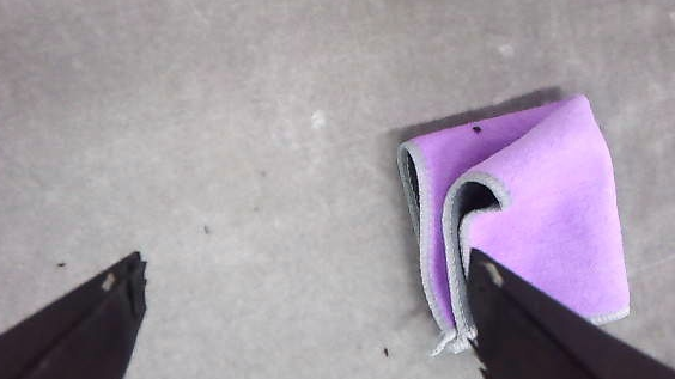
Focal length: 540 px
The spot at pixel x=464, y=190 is 3.7 centimetres above the work surface.
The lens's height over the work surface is 30.2 centimetres.
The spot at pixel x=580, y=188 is 1.6 centimetres above the work surface.
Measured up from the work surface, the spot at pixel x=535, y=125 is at 2.0 centimetres.
